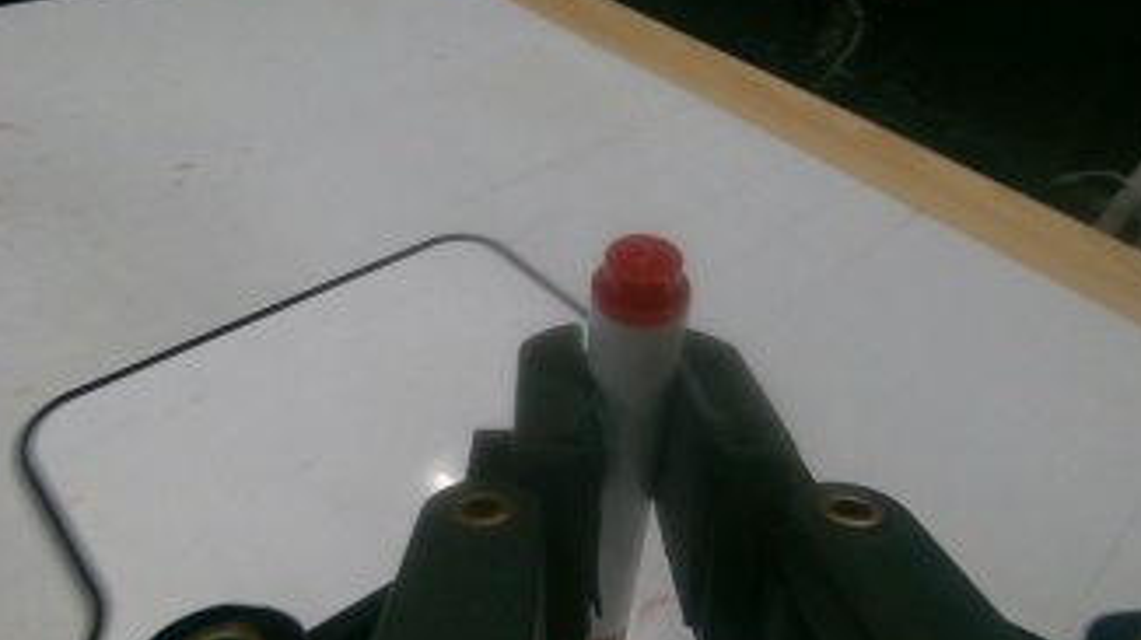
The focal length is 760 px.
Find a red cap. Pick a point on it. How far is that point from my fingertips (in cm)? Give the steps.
Where the fingertips would meet: pixel (618, 414), depth ~ 11.2 cm
Red cap: pixel (638, 281), depth ~ 8.5 cm
Ahead = object depth - fingertip depth = 8.5 - 11.2 = -2.7 cm
Right of the fingertips ~ 0.0 cm
Down from the fingertips ~ -1.6 cm
Distance = sqrt(ahead**2 + right**2 + down**2) = sqrt((-2.7)**2 + 0.0**2 + (-1.6)**2) = 3.1 cm
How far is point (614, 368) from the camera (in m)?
0.09
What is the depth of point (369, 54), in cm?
38.6
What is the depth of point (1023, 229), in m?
0.36
